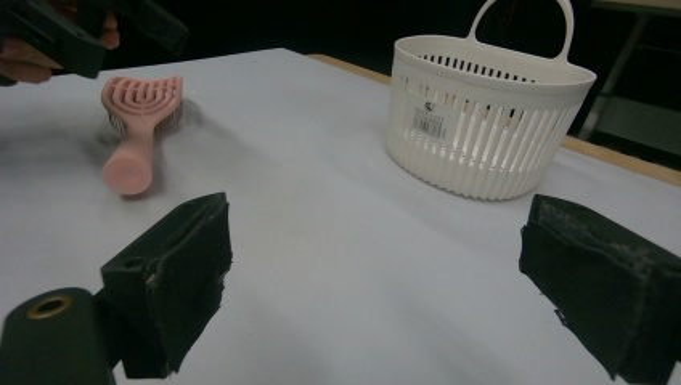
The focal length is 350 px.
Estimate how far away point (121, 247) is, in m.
0.221
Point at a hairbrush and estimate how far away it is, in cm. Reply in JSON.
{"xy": [137, 135], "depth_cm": 28.8}
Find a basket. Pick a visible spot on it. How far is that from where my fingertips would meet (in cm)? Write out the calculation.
Where the fingertips would meet: at (367, 212), depth ≈ 11.2 cm
Basket: at (489, 113), depth ≈ 24.7 cm
Forward = object depth - fingertip depth = 24.7 - 11.2 = 13.5 cm
Right of the fingertips ≈ 9.7 cm
Down from the fingertips ≈ -6.3 cm
Distance = √(forward² + right² + down²) = √(13.5² + 9.7² + (-6.3)²) = 17.8 cm
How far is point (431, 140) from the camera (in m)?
0.282
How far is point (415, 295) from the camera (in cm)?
20.5
